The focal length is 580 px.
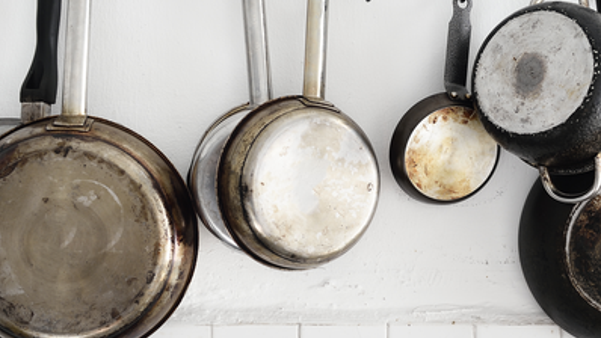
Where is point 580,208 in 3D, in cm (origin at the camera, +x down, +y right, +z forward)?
(5, 38, 75)

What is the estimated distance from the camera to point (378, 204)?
84 centimetres

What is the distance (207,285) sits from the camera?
88 centimetres

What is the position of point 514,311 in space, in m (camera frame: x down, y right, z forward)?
(0.22, 0.32, 0.84)

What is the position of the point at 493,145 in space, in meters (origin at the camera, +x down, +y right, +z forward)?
(-0.03, 0.27, 0.79)

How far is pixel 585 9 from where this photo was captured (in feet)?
2.25

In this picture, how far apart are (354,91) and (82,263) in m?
0.44

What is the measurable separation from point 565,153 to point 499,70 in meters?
0.13

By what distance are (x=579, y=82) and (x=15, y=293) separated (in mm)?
766

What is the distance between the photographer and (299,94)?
0.84 metres

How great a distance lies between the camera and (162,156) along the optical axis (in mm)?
824

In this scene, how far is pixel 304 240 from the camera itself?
0.76m

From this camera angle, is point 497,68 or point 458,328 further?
point 458,328

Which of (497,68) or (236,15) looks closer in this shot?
(497,68)

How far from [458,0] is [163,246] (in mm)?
524

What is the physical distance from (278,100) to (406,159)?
7.6 inches

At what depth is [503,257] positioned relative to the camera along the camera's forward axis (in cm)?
84

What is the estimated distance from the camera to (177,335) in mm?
878

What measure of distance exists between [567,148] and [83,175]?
0.62m

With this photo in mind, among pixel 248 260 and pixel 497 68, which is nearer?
pixel 497 68

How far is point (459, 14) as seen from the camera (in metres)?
0.78
